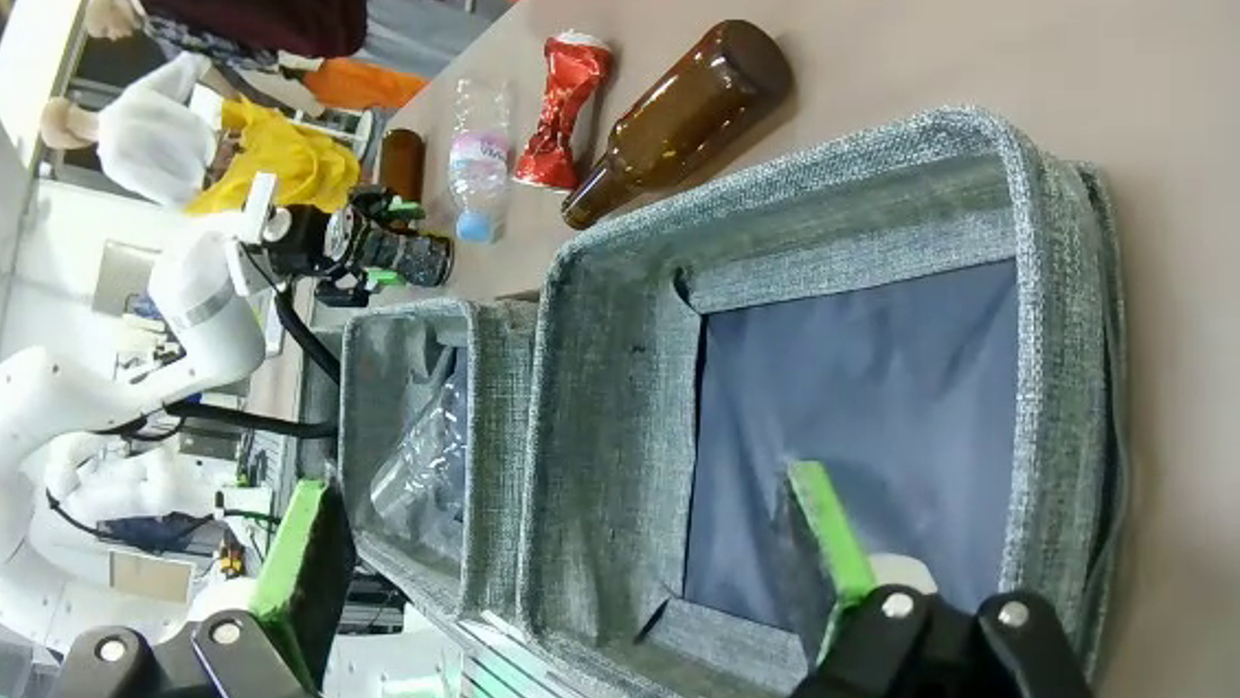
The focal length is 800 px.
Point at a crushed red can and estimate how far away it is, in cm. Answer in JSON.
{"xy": [560, 108], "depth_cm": 59.3}
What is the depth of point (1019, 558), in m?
0.177
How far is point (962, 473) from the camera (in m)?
0.272
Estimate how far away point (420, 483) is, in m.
0.652
